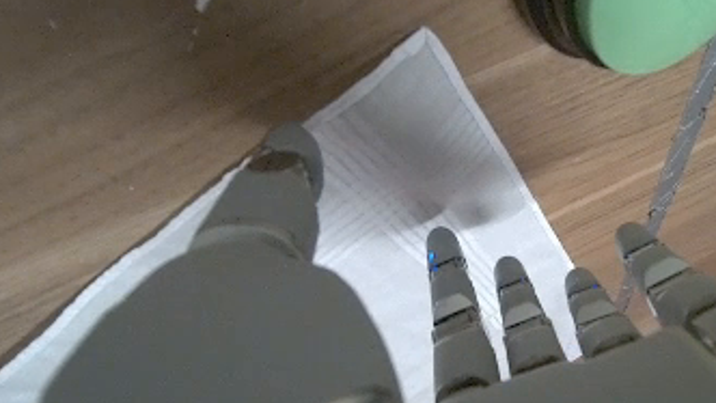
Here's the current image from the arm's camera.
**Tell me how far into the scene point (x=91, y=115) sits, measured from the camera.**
Looks like 15.1 cm.

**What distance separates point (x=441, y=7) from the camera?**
15.4 cm from the camera.

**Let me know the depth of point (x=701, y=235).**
Roughly 34.9 cm from the viewpoint.

